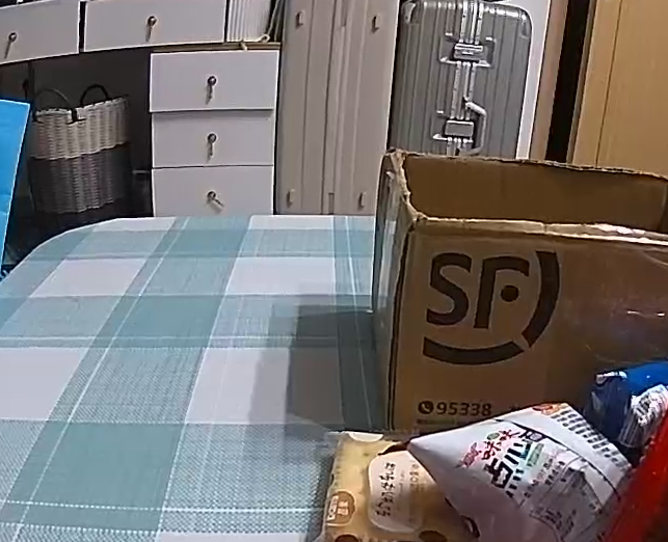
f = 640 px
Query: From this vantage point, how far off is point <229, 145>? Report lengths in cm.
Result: about 215.5 centimetres
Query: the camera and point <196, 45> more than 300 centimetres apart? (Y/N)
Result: N
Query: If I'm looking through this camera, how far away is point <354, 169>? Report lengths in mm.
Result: about 2158 millimetres
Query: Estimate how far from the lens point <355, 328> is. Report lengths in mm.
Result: about 501 millimetres
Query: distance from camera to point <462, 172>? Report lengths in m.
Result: about 0.478 metres
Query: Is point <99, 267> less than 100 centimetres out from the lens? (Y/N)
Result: Y
